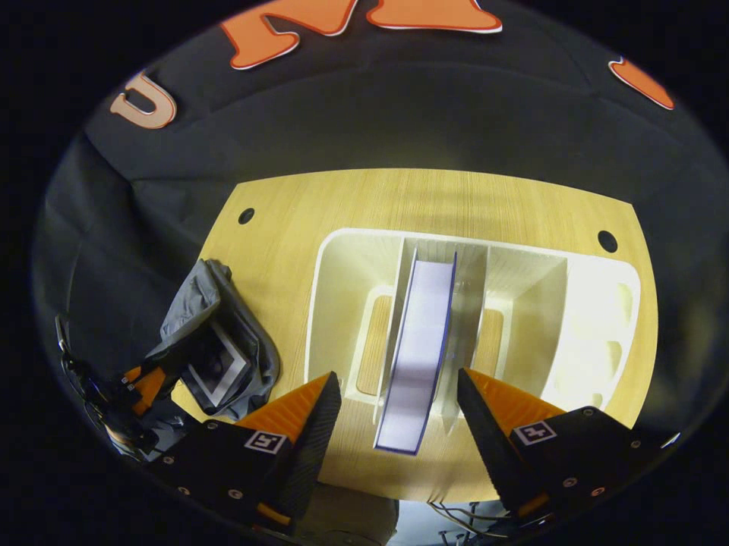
point (314,316) range from camera (centimetres) = 25.9
point (348,425)/point (193,186) closer to camera = point (348,425)
camera distance point (592,220) minus point (588,277) (centimetres) = 17.4
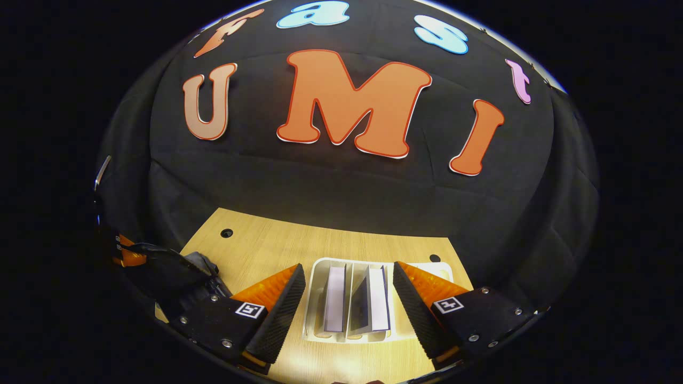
point (240,231) range from camera (centimetres) = 59.4
point (264,221)/point (302,114) closer to camera = point (302,114)
camera distance point (259,271) minus point (362,126) (centimetres) = 6.0
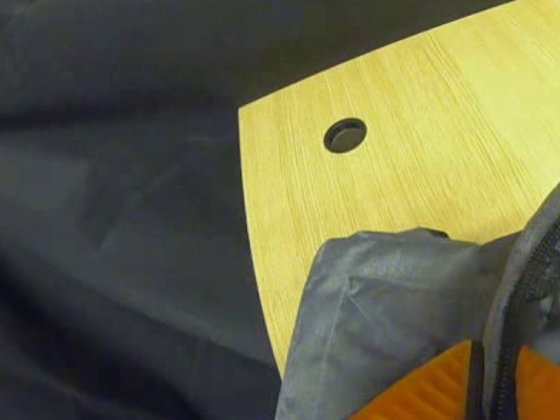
point (312,363) range from camera (centimetres) = 37.6
point (482,359)/point (529,415) closer to camera = point (529,415)
camera distance point (233,40) minus point (477,107) (centimetres) = 8.1
